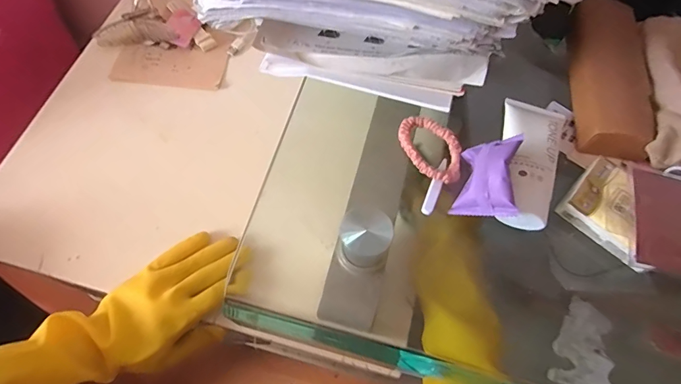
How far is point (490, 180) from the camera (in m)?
0.302
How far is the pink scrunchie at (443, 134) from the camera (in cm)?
34.0
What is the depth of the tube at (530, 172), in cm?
33.2
